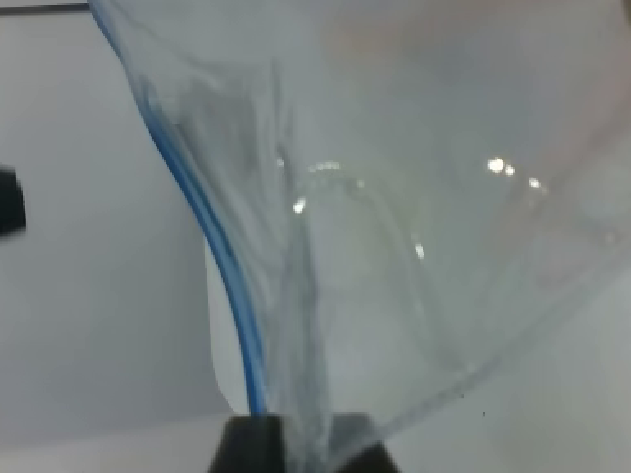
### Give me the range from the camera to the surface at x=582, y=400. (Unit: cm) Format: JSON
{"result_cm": 35.1}

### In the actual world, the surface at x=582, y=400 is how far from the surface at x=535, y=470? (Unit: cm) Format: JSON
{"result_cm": 4.7}

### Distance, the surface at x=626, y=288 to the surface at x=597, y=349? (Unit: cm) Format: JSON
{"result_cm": 2.8}

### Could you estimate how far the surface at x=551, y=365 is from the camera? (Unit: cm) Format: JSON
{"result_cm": 36.7}

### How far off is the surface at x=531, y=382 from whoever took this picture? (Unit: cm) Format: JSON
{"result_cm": 37.9}

